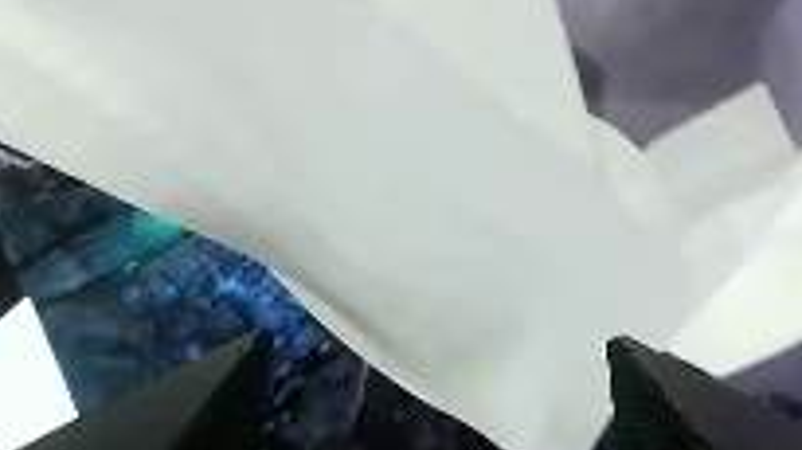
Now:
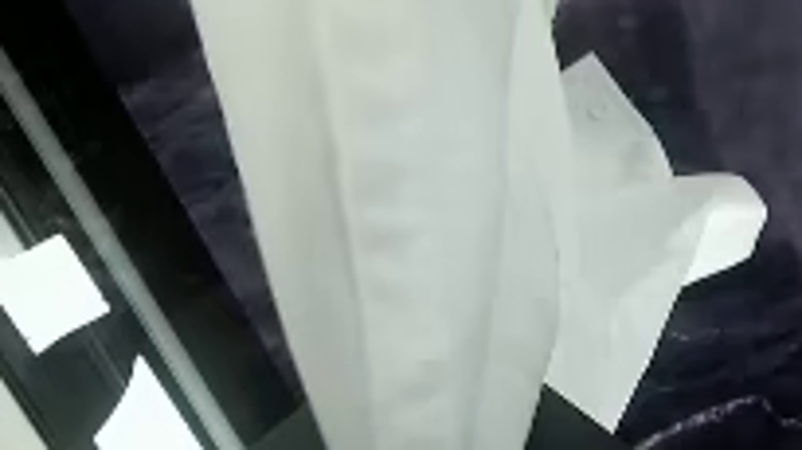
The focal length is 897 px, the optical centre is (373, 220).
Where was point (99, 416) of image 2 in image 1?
out of view
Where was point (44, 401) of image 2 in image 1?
out of view
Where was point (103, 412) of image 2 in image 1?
out of view
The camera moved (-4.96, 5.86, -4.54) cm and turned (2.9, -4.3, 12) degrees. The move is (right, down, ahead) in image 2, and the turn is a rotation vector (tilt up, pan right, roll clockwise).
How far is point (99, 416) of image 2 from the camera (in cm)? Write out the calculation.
Same point in image 1: out of view, so can't triangulate
Depth by eye: about 49.9 cm
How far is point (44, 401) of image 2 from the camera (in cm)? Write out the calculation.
Same point in image 1: out of view, so can't triangulate
Depth by eye: about 49.1 cm
